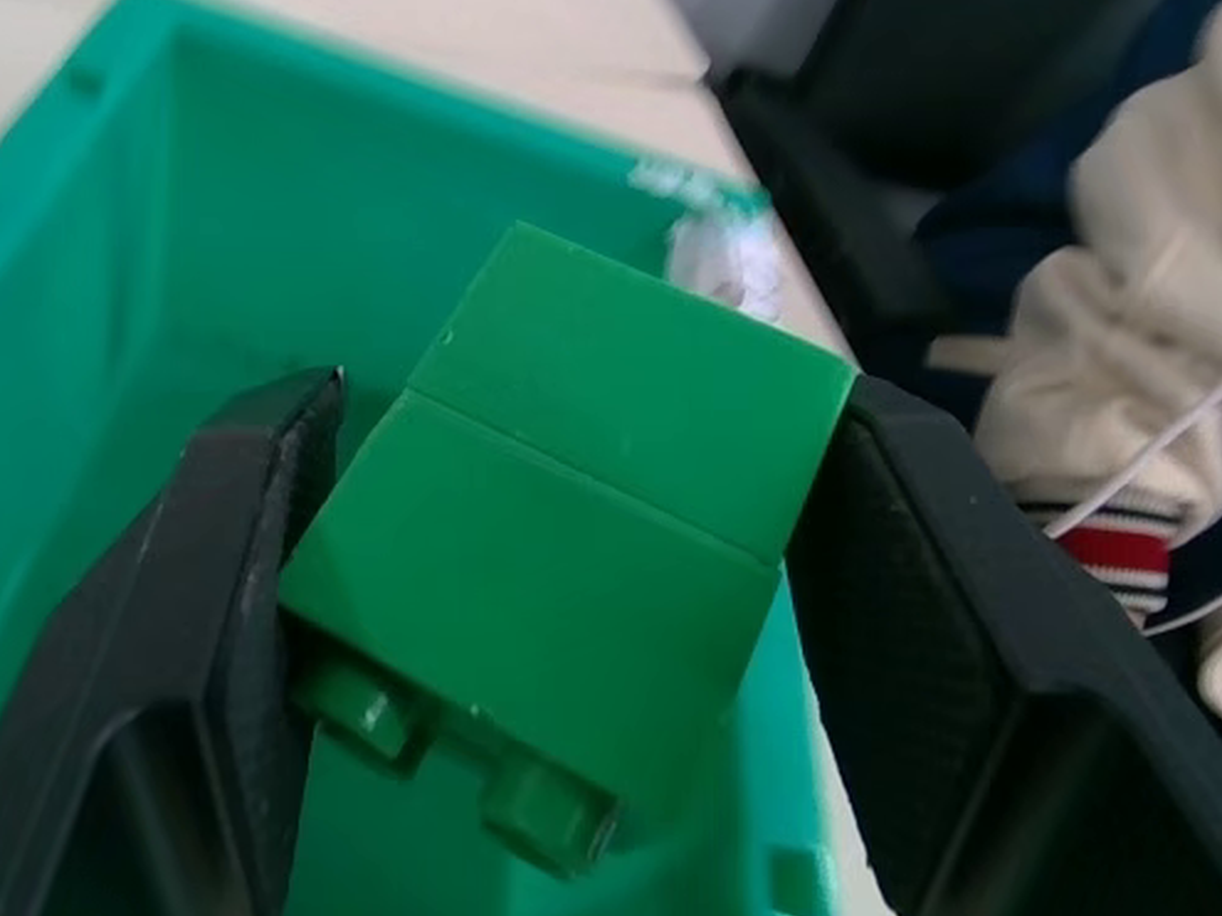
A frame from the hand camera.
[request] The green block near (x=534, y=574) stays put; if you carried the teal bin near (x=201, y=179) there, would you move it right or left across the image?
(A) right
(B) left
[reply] A
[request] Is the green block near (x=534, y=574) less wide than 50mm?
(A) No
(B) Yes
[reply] B
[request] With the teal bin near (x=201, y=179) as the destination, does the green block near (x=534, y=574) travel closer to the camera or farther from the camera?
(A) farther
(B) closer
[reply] A
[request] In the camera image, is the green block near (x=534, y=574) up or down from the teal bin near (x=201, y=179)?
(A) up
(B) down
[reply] B
